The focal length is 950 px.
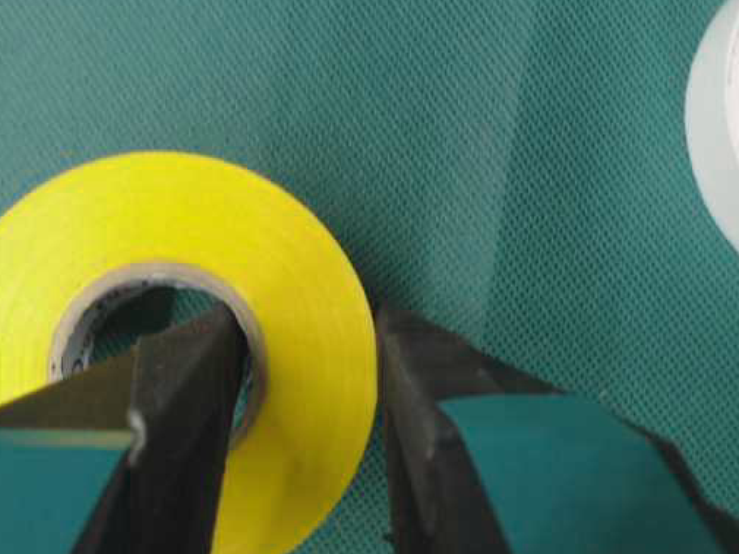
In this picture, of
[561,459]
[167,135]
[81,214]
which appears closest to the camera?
[561,459]

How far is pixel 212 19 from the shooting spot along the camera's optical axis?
0.18 meters

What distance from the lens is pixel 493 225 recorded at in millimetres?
181

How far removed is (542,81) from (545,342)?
0.166 ft

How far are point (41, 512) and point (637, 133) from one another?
0.467 ft

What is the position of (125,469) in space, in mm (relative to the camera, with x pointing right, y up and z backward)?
(-22, -18, -85)

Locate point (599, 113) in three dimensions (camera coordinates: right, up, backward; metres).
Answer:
(0.044, 0.032, -0.186)

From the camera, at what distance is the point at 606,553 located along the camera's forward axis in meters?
0.08

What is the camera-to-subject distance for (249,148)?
180 millimetres

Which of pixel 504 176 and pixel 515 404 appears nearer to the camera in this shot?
pixel 515 404

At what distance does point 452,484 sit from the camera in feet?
0.28

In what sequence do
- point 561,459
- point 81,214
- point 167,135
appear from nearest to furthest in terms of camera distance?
point 561,459 → point 81,214 → point 167,135

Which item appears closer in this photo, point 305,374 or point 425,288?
point 305,374

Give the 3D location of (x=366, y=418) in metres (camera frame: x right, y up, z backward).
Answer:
(0.000, -0.021, -0.142)

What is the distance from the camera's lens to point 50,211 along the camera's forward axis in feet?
0.46

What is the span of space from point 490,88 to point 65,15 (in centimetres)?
8.3

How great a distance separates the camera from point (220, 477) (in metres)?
0.13

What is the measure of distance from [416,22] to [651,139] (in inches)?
2.00

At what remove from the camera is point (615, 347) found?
18.1 cm

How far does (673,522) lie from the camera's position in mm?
79

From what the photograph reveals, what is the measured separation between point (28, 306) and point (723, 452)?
0.13m

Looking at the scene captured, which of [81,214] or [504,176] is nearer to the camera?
[81,214]

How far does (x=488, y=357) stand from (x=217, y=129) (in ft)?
0.27
